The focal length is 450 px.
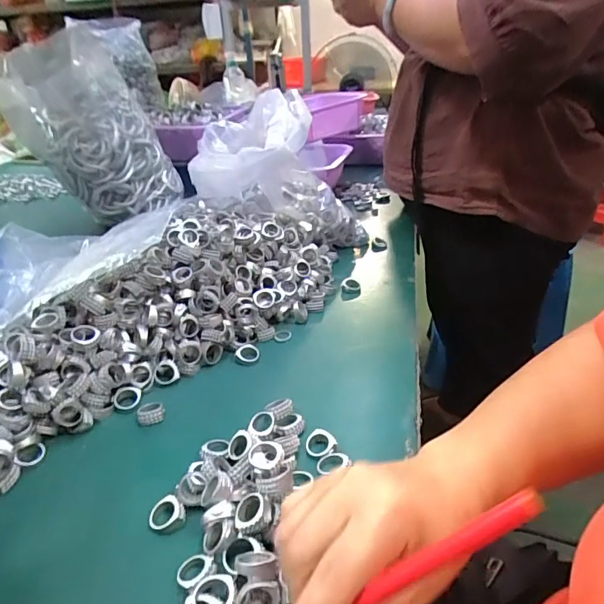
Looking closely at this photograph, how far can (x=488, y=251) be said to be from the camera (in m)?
0.774

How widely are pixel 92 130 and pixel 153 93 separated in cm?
82.3

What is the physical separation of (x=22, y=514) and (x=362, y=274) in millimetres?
451

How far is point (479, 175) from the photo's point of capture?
615mm

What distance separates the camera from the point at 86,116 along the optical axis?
0.696m

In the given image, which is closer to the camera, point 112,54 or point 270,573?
point 270,573

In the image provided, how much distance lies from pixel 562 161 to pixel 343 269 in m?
0.320

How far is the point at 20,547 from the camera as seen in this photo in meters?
0.310

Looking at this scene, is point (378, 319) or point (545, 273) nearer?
point (378, 319)

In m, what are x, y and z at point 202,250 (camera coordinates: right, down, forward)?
(-0.110, -0.057, 0.499)

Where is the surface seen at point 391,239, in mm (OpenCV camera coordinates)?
(137, -95, 693)

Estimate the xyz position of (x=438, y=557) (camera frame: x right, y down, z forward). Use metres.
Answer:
(0.052, 0.099, 0.174)

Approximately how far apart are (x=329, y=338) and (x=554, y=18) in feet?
1.267

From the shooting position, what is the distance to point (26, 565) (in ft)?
0.978

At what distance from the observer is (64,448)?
15.00 inches

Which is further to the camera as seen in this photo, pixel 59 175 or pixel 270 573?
pixel 59 175

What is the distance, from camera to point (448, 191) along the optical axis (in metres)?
0.638

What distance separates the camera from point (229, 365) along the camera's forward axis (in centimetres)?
46.9

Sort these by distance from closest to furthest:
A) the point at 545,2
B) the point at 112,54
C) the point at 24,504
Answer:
the point at 24,504
the point at 545,2
the point at 112,54

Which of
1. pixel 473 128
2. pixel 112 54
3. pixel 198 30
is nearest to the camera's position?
pixel 473 128

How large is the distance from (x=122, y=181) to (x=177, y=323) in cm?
39.8

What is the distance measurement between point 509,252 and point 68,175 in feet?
2.478

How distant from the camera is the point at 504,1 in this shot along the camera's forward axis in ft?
1.410
